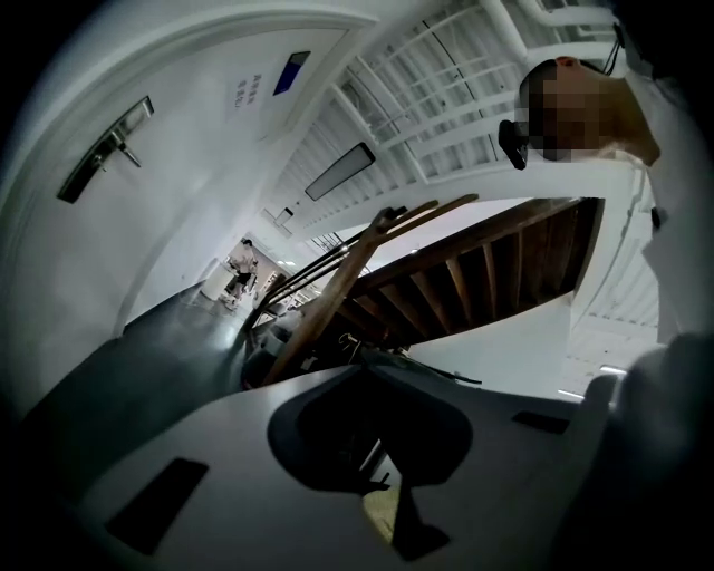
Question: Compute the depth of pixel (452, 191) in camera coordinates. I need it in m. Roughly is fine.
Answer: Close to 1.19 m.

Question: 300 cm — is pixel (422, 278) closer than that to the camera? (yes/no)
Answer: Yes.

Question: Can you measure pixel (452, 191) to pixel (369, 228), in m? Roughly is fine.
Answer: They're about 0.85 m apart.

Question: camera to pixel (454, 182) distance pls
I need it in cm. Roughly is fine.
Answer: Roughly 111 cm from the viewpoint.

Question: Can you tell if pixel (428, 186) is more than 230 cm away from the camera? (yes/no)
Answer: No.

